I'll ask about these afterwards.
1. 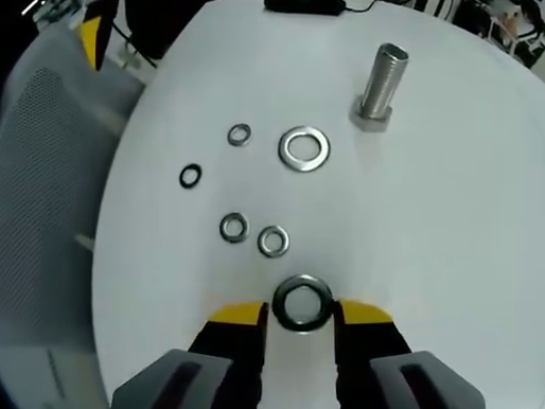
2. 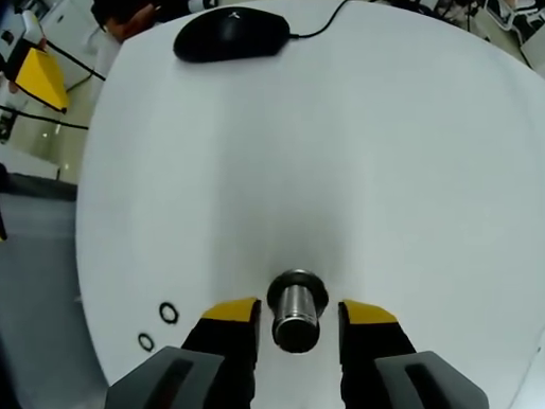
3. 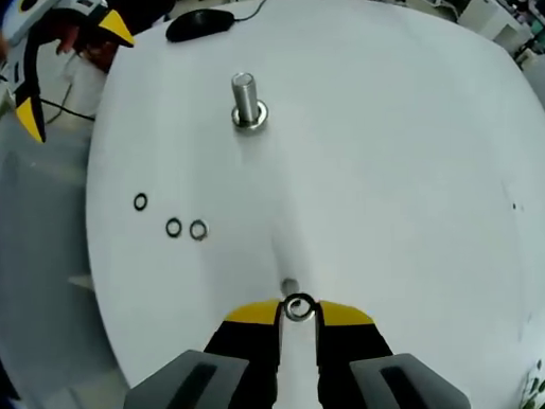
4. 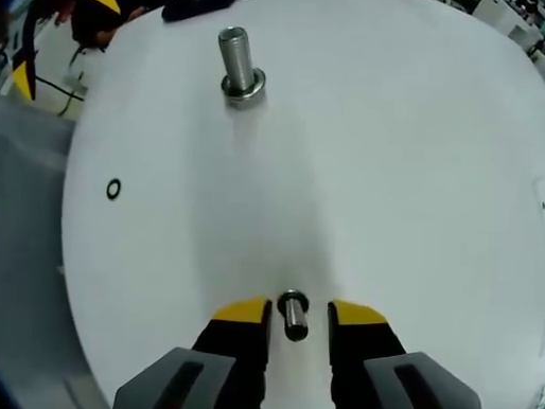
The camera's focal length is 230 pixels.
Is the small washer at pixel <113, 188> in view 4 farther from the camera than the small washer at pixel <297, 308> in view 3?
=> Yes
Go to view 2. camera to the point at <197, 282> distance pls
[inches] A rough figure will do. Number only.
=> 6
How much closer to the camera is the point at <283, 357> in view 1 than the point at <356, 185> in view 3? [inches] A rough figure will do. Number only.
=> 4
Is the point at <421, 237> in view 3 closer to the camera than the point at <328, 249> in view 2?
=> No
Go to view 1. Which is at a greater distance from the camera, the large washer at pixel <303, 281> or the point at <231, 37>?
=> point at <231, 37>
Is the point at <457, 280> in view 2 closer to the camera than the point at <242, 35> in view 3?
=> Yes
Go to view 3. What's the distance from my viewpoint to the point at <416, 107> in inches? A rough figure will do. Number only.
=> 9
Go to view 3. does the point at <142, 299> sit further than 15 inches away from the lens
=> No
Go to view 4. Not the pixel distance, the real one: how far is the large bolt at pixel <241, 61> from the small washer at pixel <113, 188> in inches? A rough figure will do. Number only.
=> 6
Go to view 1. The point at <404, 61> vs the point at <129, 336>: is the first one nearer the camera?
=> Yes
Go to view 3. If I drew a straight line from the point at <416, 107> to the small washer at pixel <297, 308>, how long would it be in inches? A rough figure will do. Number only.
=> 11
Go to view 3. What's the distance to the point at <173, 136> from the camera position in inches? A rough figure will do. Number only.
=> 9
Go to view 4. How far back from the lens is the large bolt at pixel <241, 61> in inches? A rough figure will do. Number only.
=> 5
